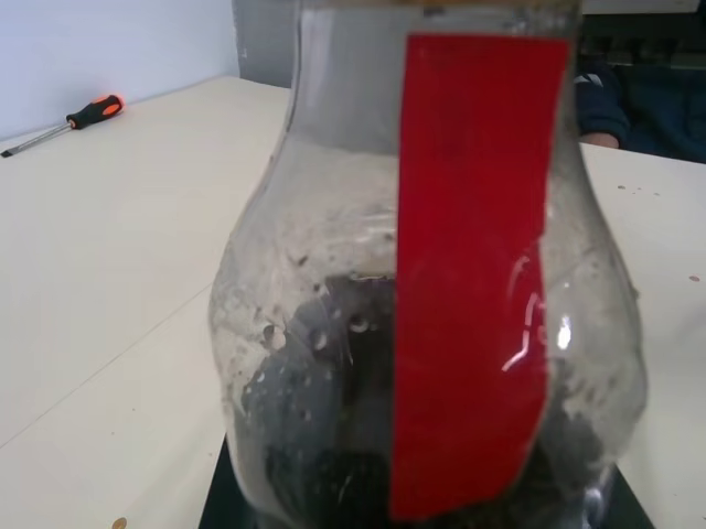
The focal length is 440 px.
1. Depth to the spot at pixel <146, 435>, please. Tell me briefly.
About 22 cm from the camera.
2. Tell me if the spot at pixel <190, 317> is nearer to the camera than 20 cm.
No.
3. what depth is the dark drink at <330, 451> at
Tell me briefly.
Depth: 7 cm.
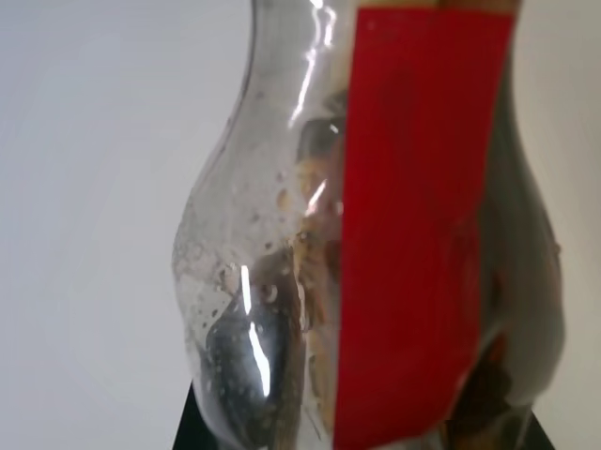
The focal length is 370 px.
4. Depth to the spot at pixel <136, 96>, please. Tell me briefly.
About 31 cm from the camera.
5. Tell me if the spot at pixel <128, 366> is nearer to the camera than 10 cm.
No.
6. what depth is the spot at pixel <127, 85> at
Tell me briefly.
Depth: 31 cm.
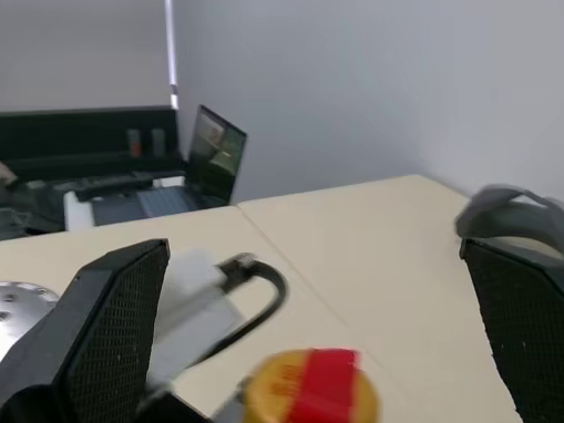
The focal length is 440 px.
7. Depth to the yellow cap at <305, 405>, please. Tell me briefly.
About 10 cm from the camera.
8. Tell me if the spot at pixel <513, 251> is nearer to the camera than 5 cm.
No.
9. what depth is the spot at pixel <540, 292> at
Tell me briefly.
Depth: 8 cm.
